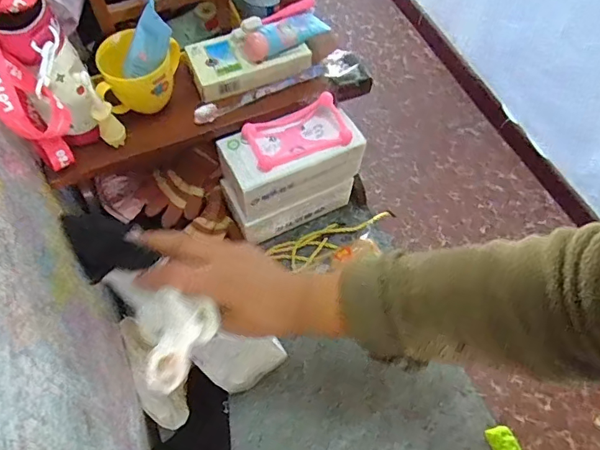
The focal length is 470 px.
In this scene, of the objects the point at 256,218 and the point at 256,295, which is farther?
the point at 256,218

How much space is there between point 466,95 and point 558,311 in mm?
1594

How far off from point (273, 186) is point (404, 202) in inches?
38.61

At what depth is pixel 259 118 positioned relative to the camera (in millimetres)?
625

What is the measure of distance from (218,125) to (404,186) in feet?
3.401

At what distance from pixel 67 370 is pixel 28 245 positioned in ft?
0.374

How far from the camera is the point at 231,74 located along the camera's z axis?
0.611 meters

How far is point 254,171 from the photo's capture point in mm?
591

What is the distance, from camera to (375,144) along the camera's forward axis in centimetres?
164.2

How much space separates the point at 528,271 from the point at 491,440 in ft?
1.178

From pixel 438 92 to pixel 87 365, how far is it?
163.6 centimetres

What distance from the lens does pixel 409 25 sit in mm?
2018

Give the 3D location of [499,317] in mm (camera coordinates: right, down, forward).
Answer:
(147, 69, 347)

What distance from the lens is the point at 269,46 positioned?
60.2cm

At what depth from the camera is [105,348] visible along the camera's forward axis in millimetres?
535

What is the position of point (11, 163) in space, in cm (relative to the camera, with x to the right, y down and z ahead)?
(-27.7, -5.9, 44.6)

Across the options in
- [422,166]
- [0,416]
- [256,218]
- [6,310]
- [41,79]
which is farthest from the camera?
[422,166]

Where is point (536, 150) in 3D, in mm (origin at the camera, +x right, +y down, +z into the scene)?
(780, -244, 1564)

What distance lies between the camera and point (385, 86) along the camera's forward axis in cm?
176.8

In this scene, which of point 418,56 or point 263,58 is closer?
point 263,58

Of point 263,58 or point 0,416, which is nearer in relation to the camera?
point 0,416

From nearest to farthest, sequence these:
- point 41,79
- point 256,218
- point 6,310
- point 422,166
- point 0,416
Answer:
point 0,416
point 6,310
point 41,79
point 256,218
point 422,166

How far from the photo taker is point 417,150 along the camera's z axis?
5.388ft
